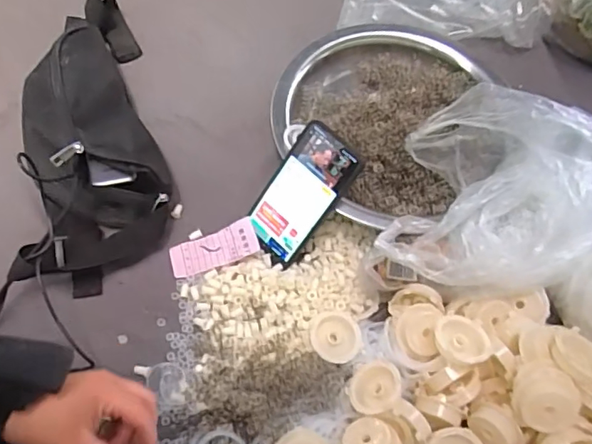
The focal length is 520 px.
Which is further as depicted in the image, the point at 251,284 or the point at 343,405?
the point at 251,284

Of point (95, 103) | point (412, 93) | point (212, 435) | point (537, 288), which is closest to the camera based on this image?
point (212, 435)

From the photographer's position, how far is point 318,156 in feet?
1.835

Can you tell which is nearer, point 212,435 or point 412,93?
point 212,435

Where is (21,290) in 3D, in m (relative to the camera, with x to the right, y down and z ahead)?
(-0.301, 0.075, 0.558)

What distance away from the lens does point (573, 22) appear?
0.742m

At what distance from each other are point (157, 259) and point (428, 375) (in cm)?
32.2

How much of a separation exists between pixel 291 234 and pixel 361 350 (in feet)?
0.484

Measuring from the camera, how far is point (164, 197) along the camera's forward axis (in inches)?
23.22

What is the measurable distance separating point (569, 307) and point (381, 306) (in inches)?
7.67

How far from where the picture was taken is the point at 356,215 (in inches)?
22.57

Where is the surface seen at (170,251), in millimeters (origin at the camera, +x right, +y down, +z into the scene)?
(-146, 34, 599)

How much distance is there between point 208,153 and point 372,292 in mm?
291

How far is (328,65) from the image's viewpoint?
691 millimetres

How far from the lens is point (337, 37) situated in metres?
0.701

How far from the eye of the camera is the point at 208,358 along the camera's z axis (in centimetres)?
53.5

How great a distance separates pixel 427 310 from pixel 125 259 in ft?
1.092

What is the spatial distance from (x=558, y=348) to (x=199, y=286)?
0.360 meters

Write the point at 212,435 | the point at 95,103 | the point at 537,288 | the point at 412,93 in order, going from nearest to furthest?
the point at 212,435 < the point at 537,288 < the point at 95,103 < the point at 412,93

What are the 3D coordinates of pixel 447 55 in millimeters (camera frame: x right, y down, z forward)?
(196, -215, 682)

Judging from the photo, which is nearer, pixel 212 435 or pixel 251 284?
pixel 212 435

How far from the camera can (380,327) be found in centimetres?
56.7

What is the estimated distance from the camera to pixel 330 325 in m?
0.542
